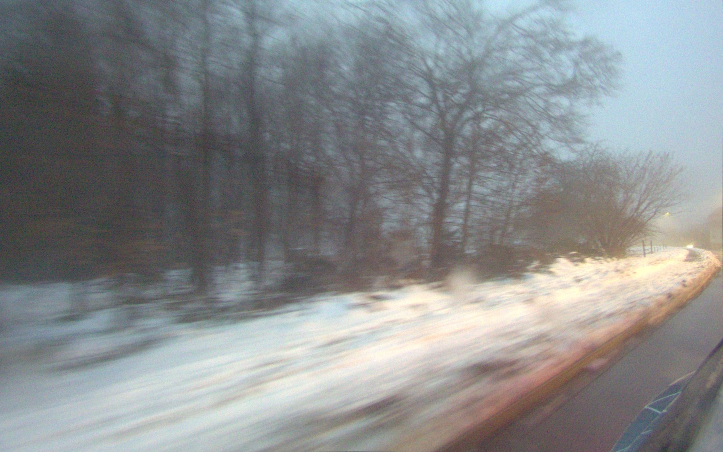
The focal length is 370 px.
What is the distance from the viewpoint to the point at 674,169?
16.5 metres

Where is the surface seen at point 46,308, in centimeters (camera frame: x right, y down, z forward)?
(-857, 231, 1032)

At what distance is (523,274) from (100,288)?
15.0m

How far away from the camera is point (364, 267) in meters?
7.00

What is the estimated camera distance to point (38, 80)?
105 inches

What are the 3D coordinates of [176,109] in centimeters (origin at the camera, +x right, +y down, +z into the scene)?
(-163, -97, 337)

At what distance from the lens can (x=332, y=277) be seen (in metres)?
7.00

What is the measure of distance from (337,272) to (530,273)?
5.36 m

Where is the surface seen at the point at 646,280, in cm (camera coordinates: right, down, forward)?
(756, 147, 975)

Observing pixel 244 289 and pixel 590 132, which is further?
pixel 590 132

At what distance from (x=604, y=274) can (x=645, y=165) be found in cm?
1029

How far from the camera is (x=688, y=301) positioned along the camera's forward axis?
7471mm

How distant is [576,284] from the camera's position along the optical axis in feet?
26.8

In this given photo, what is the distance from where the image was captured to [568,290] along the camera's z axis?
24.9 ft

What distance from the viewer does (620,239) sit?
18.4 m

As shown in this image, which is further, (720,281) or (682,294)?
(720,281)

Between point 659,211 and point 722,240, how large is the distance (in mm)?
75501

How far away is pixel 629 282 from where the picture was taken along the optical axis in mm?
9320

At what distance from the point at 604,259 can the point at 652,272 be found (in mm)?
2267

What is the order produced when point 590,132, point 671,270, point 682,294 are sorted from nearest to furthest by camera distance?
1. point 682,294
2. point 671,270
3. point 590,132

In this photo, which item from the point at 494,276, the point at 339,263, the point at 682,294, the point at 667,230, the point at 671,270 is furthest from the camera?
the point at 667,230

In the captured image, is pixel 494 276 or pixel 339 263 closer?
pixel 339 263

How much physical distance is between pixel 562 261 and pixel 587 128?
9333 millimetres
